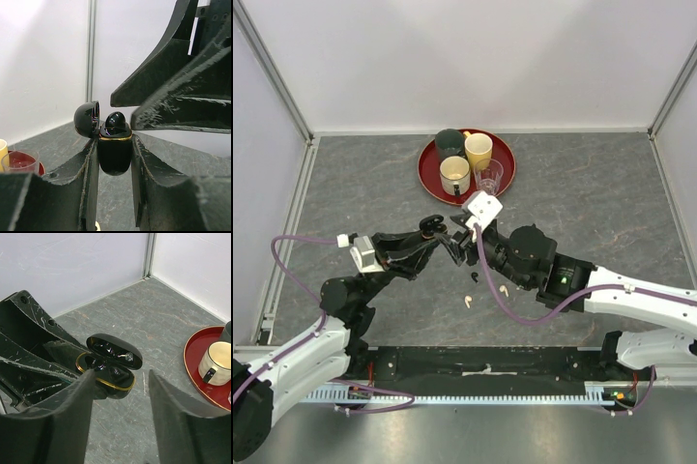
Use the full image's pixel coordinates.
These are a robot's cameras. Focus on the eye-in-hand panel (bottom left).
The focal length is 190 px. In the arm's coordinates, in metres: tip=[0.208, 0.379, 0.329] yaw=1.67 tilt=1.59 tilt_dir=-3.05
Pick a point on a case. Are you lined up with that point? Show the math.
Case: at (110, 370)
Where the gripper would land, going straight down: (121, 383)
Gap right in the image ≈ -0.009 m
Gap up in the image ≈ 0.008 m
Image right, in the arm's axes = (cos(yaw), sin(yaw)) = (cos(1.67), sin(1.67)) = (-0.099, 0.995)
Image up, in the arm's axes = (-sin(yaw), cos(yaw)) = (-0.995, -0.099)
Move = gap right × image right + gap up × image up = -0.009 × (-0.099, 0.995) + 0.008 × (-0.995, -0.099) = (-0.007, -0.010) m
New position = tip + move = (0.208, 0.379) + (-0.007, -0.010) = (0.201, 0.369) m
Distance to move = √((-0.007)² + (-0.010)²) = 0.012 m
Lined up (within 0.02 m)? 0.012 < 0.02, so yes
